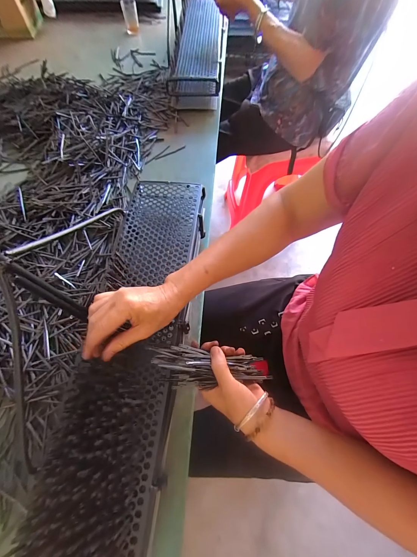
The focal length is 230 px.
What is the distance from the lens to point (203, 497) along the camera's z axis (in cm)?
71.0

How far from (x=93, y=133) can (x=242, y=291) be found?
571 millimetres

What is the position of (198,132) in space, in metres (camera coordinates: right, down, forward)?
(-0.033, -0.418, 0.698)

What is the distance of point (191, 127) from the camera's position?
70.6cm

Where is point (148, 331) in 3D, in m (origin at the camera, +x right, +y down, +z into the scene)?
(-0.077, 0.070, 0.282)

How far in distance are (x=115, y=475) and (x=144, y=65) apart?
1.18 m

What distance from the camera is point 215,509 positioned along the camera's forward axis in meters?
0.69

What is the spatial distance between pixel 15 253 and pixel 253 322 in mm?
388

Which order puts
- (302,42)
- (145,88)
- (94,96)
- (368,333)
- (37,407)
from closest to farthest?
(368,333), (37,407), (302,42), (94,96), (145,88)

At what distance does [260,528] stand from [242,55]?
284.8cm

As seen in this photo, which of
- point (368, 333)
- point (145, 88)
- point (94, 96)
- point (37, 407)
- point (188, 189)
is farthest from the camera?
point (145, 88)

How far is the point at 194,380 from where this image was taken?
0.30 m

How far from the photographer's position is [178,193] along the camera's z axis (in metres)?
0.47

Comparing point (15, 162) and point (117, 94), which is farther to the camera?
point (117, 94)

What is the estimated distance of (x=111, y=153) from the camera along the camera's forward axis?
1.994 ft

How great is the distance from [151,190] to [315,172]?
0.31 m

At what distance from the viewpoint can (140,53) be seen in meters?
0.93

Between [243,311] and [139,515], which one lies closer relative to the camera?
[139,515]

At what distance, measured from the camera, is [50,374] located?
37.8cm

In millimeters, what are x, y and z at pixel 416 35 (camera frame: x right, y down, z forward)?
(514, -593, 629)

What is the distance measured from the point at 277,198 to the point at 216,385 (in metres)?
0.27

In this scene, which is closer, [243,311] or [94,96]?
[243,311]

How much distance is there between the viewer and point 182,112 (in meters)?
0.74
